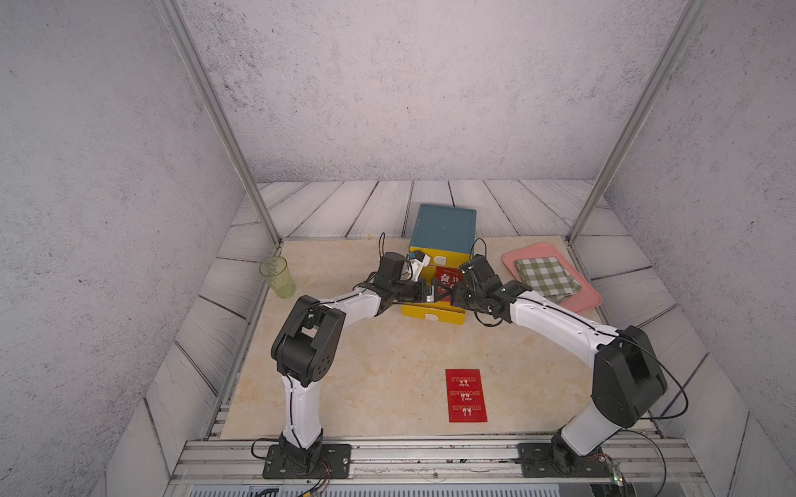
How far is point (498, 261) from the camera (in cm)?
116.1
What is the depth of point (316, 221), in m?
1.210
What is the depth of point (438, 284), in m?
0.845
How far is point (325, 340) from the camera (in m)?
0.525
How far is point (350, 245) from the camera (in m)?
1.220
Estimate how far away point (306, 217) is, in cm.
120.2
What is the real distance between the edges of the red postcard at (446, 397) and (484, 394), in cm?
10.3
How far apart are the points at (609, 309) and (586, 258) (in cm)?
21.4
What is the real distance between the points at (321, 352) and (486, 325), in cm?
38.9
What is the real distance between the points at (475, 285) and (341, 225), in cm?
69.7
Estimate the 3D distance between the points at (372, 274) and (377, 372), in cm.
29.9
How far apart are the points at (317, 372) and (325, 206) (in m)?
0.761
